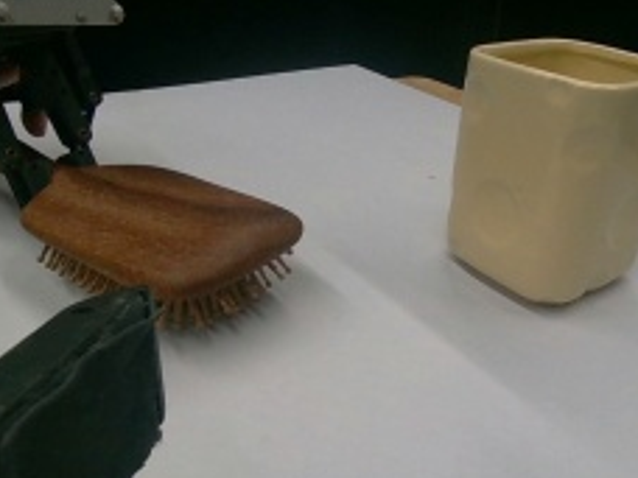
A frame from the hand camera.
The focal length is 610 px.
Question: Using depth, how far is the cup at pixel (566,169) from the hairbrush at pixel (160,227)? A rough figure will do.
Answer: roughly 18 cm

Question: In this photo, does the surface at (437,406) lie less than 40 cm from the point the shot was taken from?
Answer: yes

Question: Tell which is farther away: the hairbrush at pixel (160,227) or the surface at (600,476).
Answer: the hairbrush at pixel (160,227)

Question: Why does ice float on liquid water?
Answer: Ice floats because it is less dense than liquid water.

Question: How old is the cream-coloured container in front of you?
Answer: I can't tell its age from a photo.

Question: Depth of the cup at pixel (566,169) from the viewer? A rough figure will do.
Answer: roughly 25 cm

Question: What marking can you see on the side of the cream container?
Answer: Faint circular shapes

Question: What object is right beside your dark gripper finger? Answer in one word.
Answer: Brush

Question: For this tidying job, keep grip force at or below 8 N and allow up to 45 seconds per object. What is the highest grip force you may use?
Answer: 8 N

